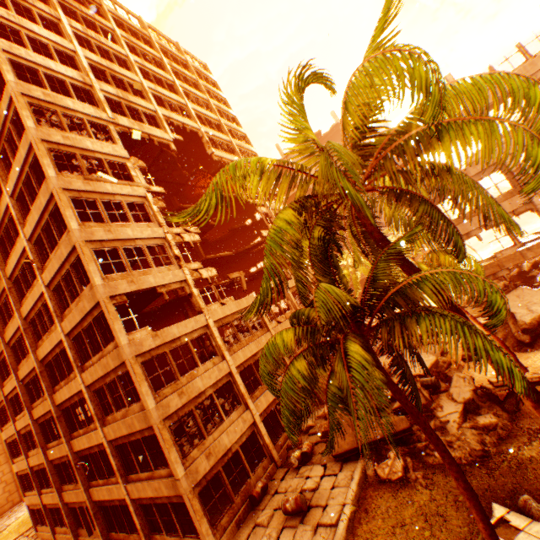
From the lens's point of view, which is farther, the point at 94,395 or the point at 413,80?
the point at 94,395

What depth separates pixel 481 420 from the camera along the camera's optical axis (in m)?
11.3

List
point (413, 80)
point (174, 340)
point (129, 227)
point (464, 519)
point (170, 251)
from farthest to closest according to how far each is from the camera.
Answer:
point (170, 251), point (129, 227), point (174, 340), point (464, 519), point (413, 80)

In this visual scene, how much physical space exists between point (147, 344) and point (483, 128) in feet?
45.3

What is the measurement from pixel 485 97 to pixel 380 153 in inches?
80.7

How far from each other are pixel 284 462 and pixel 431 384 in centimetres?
914

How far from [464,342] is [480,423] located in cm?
1128

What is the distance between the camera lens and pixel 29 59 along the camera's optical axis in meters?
15.6

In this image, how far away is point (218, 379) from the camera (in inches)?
586

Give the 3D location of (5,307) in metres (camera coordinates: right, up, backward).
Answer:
(-19.49, -2.77, -19.89)

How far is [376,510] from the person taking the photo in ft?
31.2

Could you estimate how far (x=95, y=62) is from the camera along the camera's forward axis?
1997 centimetres

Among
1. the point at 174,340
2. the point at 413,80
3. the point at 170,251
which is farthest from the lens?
the point at 170,251

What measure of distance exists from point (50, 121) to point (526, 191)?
74.3 ft

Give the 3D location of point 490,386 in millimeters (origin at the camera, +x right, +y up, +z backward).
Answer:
(9468, -5015, -11586)

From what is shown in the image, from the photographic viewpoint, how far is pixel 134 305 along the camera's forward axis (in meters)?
17.2

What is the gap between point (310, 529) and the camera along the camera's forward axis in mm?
9758

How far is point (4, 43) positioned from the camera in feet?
48.6

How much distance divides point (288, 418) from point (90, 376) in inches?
528

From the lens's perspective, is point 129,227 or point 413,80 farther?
point 129,227

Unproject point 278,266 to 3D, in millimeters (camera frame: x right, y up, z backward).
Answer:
(170, 80, -5715)

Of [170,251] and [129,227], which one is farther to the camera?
[170,251]

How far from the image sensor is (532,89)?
4.55 m
